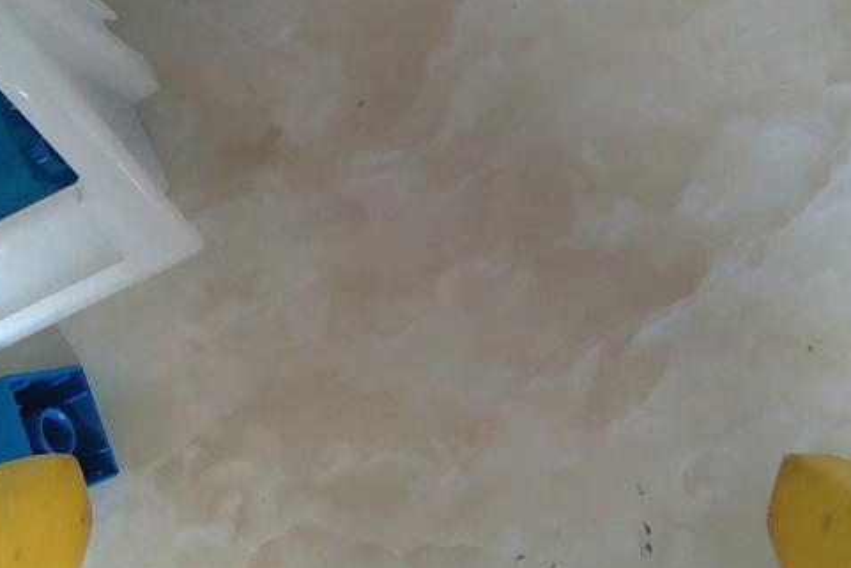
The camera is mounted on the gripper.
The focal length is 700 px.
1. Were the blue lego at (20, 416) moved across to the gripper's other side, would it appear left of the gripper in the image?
no
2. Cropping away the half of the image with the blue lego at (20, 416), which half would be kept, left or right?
right
